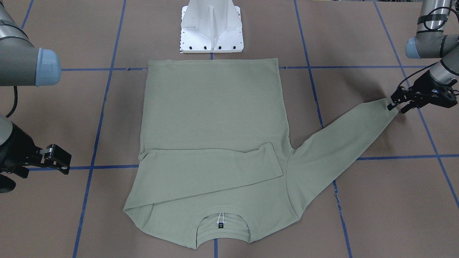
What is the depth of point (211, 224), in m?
0.75
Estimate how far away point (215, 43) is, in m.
1.03
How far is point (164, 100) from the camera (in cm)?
92.4
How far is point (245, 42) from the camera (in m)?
1.06
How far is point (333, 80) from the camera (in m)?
1.01
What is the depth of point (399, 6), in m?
1.20
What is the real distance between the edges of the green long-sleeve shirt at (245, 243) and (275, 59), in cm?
70.5
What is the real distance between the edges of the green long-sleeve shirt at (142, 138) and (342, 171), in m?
0.69
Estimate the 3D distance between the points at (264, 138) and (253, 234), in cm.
32.2
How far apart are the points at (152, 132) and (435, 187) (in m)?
0.99
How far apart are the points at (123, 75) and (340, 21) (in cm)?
98.2
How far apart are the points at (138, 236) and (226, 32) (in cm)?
84.4
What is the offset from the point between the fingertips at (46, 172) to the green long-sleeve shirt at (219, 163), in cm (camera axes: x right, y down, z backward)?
39.5, 1.2, -25.3
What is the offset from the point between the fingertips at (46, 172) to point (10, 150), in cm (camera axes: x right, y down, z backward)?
3.8, -6.1, 13.9
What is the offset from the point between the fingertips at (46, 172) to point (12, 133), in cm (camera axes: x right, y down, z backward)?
3.3, -9.1, 12.8
